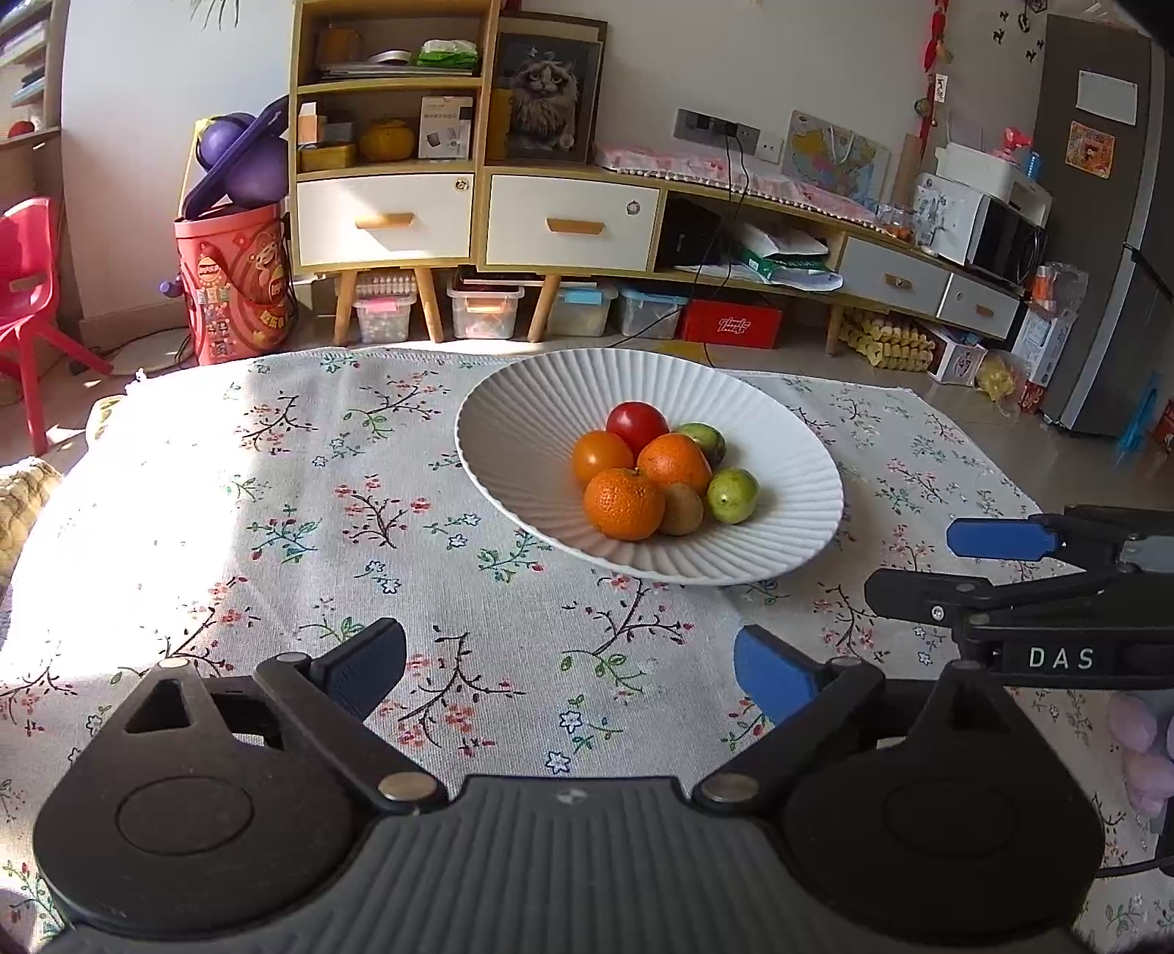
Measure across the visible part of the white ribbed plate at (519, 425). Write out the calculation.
Real size ≈ 20.0 cm
Edges: (457, 414), (841, 515)
Size in pixels = √((841 − 457)² + (515 − 414)²) = 397 px
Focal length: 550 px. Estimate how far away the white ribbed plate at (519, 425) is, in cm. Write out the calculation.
Depth = focal length × real size ÷ size in pixels = 550 × 20.0 ÷ 397 = 27.7 cm
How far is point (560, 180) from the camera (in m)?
0.950
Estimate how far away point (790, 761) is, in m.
0.064
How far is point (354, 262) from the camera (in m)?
0.965
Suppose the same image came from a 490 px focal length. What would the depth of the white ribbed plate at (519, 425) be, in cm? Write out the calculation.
Depth = focal length × real size ÷ size in pixels = 490 × 20.0 ÷ 397 = 24.7 cm
